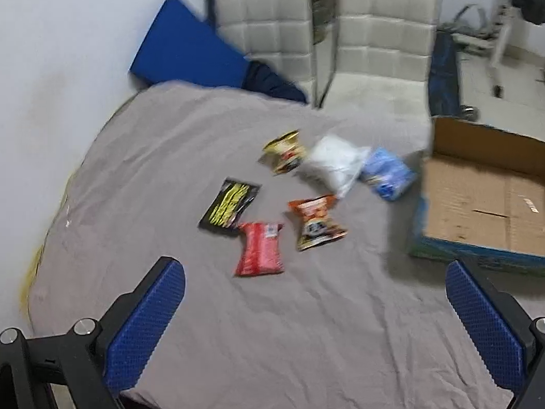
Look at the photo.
[request] Cutting away the image from the bottom up, is the red packet at (x=260, y=248) gone before the yellow packet at (x=284, y=151)?
[reply] yes
[request] Suppose the blue packet at (x=387, y=173) moved straight down the image without any sideways drift. Would it end up in the right half of the frame?
[reply] yes
[request] From the camera's view, which of right or left makes the statement 'the blue packet at (x=387, y=173) lies to the ___ of the black-and-yellow packet at (x=229, y=208)' untrue?
[reply] left
